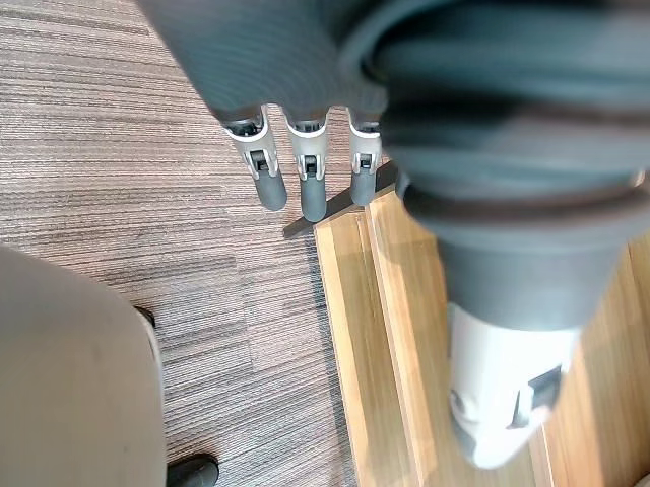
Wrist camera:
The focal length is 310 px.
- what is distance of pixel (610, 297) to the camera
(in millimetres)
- 280 millimetres
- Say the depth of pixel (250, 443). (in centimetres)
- 54.0 centimetres
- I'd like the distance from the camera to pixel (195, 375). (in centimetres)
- 51.0 centimetres
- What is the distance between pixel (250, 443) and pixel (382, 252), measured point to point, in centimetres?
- 42.8 centimetres
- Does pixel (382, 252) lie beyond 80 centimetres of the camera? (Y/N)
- N
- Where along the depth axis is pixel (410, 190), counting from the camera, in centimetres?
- 6.2 centimetres
